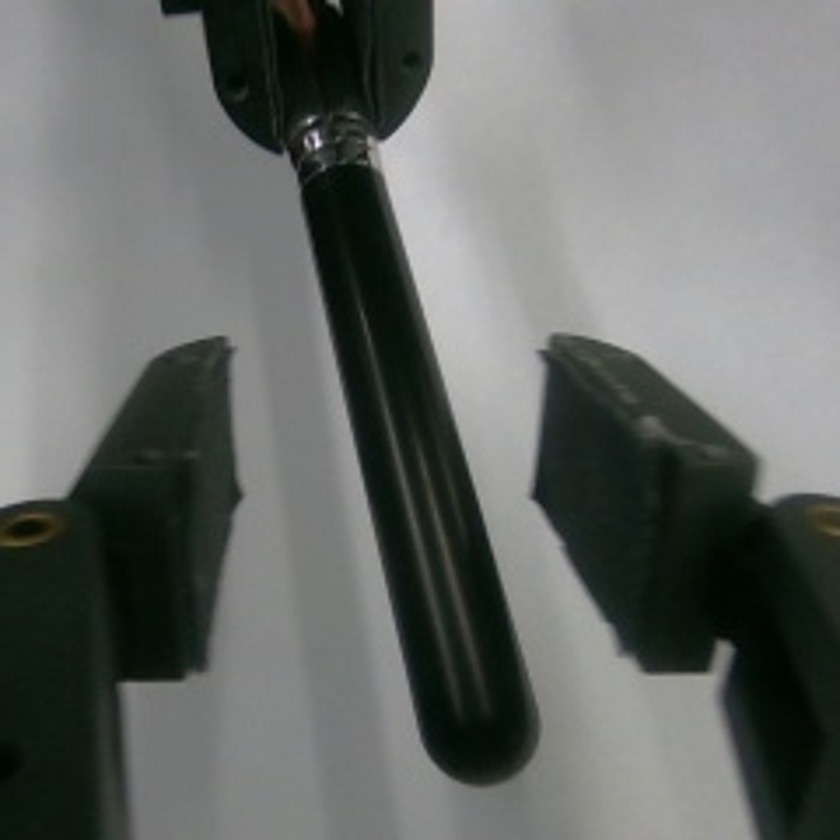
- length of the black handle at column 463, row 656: 7 cm
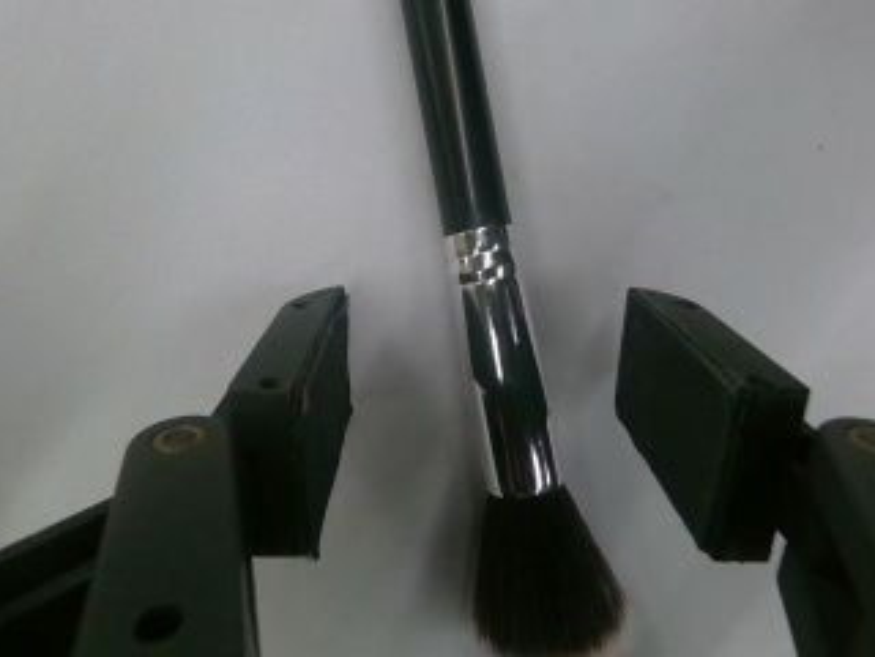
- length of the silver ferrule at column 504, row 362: 5 cm
